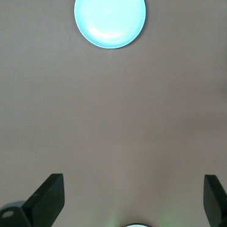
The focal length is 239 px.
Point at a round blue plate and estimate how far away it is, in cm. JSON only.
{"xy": [110, 3], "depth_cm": 61.8}
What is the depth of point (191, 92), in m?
0.665
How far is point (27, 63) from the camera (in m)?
0.654
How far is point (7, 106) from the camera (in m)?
0.676
